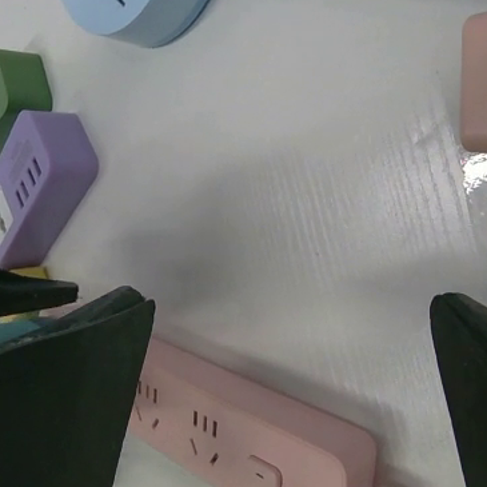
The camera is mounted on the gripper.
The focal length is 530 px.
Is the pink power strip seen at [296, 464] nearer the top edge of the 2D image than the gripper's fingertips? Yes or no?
No
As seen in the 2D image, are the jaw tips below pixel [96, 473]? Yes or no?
No
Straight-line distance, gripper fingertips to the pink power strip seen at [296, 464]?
3.4 in
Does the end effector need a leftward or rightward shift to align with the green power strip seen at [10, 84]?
Left
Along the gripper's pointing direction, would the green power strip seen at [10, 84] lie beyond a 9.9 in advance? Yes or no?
No
